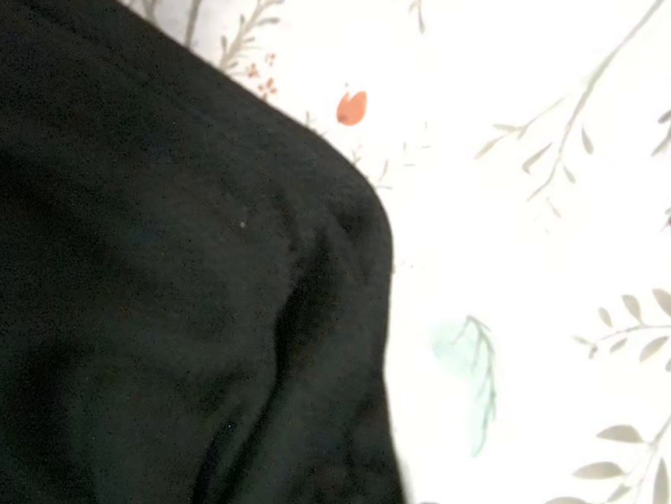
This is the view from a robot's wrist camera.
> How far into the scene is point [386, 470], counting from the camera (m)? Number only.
0.099
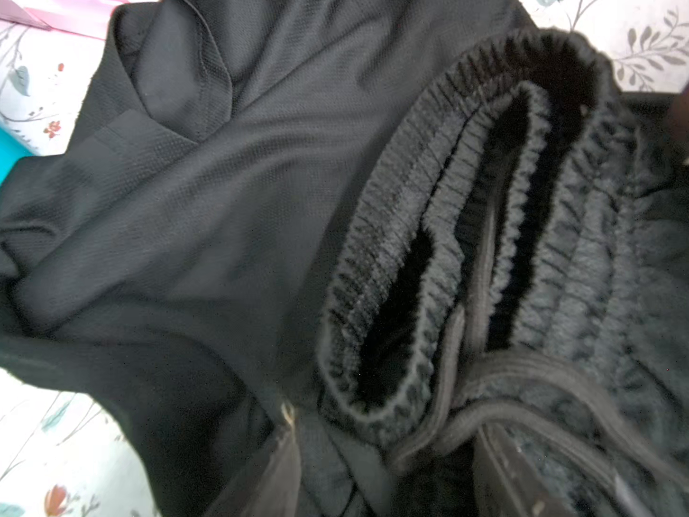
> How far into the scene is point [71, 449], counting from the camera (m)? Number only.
0.159
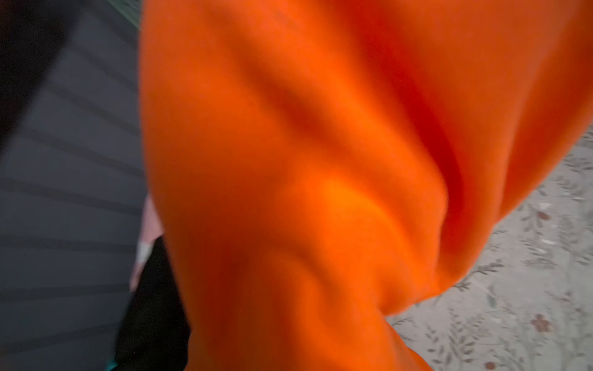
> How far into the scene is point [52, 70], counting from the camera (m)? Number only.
0.241
